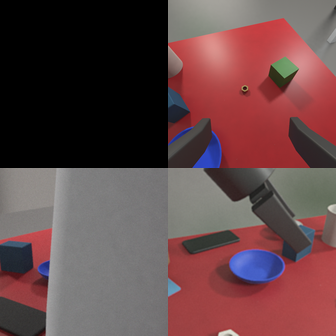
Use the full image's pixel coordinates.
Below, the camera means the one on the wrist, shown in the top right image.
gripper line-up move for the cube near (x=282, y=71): 3.5in to the right; 1.5in up
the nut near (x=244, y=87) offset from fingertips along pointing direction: 8.3in
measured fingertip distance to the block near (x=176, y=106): 8.4in
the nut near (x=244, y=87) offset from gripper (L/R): 0.7in to the left
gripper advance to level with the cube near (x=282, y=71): 7.4in
